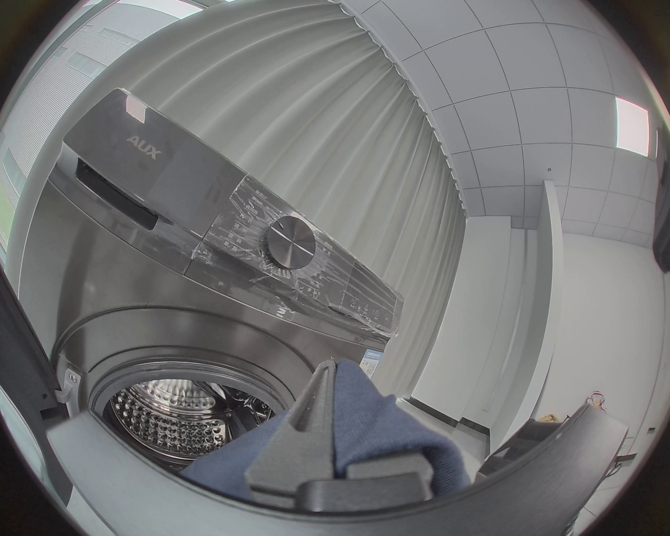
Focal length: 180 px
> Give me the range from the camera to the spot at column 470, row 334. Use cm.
Close to 183.9 cm.
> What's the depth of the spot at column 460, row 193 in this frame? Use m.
Estimated at 2.261 m.
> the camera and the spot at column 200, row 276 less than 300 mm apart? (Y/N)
Y
